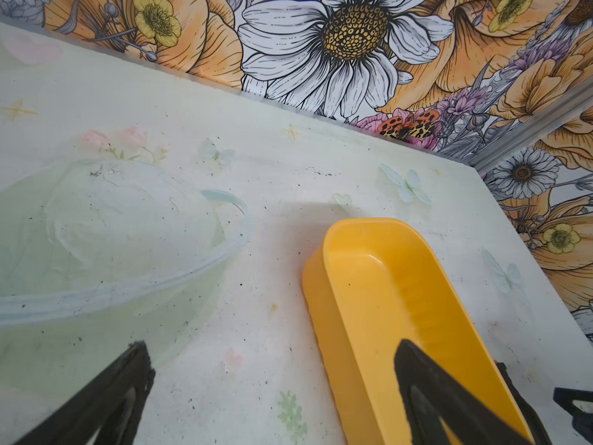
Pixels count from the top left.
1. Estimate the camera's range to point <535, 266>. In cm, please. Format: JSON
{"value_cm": 58.6}
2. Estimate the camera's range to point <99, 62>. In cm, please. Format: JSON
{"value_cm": 28.8}
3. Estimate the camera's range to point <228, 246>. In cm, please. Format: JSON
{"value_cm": 25.8}
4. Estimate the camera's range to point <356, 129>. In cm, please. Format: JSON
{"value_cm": 56.2}
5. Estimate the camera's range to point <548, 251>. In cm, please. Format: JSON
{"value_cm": 64.7}
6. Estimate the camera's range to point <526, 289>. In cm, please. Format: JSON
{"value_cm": 51.8}
